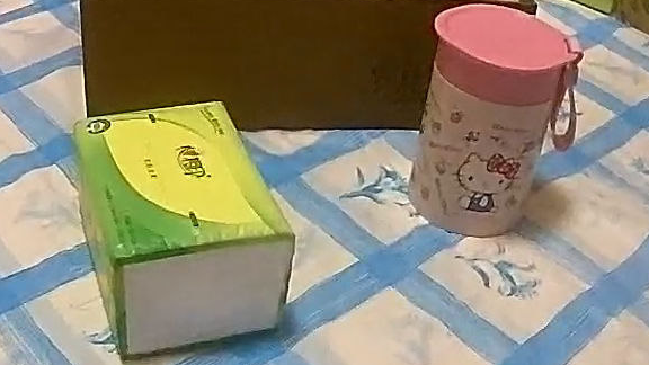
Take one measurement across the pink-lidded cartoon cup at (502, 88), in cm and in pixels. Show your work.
Physical size: about 15.7 cm
Opposite edges: (480, 235), (515, 9)
Apparent size = sqrt((515 - 480)^2 + (235 - 9)^2) = 229 px
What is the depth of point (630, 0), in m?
0.87
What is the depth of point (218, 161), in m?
0.48
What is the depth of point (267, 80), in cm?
62.4
